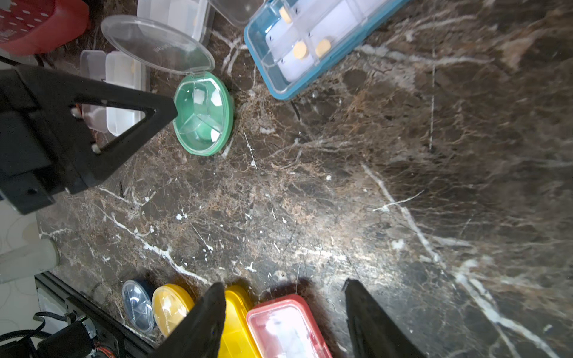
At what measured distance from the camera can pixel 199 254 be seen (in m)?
0.243

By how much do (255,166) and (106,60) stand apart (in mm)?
234

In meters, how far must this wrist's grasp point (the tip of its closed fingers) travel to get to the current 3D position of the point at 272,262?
0.108

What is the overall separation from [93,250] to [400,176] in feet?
1.642

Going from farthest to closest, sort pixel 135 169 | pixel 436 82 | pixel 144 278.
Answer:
pixel 144 278, pixel 135 169, pixel 436 82

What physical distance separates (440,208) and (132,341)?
482 mm

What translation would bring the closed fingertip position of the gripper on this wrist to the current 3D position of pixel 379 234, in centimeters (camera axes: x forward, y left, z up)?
(5.8, -7.1, 1.1)

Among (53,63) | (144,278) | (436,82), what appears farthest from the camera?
(53,63)

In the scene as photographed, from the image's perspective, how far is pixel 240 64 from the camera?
0.614 feet

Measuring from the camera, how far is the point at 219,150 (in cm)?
19.5

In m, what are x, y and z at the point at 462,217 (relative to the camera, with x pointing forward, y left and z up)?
(0.130, -0.115, -0.024)

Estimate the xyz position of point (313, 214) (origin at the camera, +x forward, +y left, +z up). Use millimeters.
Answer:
(173, -24, -29)

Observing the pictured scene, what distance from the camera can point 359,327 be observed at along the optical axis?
0.080m

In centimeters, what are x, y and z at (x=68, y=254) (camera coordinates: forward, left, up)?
(41.5, 45.0, -14.8)

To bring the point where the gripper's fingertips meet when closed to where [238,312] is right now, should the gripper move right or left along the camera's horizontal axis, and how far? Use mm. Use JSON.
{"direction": "left", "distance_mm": 49}

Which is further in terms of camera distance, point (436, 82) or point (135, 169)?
point (135, 169)

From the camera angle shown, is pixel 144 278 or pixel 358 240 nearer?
pixel 358 240

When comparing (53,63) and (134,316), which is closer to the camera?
(134,316)

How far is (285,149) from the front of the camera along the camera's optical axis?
0.178m

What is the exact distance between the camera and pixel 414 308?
5.86 inches

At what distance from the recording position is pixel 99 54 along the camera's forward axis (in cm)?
27.3

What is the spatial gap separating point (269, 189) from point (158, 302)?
218 millimetres

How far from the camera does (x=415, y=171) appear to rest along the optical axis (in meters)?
0.138

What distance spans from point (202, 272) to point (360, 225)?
0.643ft

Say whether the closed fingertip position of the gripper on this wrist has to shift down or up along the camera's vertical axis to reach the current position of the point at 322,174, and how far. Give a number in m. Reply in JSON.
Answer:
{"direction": "up", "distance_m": 0.053}

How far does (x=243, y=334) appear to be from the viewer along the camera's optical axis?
7.84 inches

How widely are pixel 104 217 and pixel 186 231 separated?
19.4cm
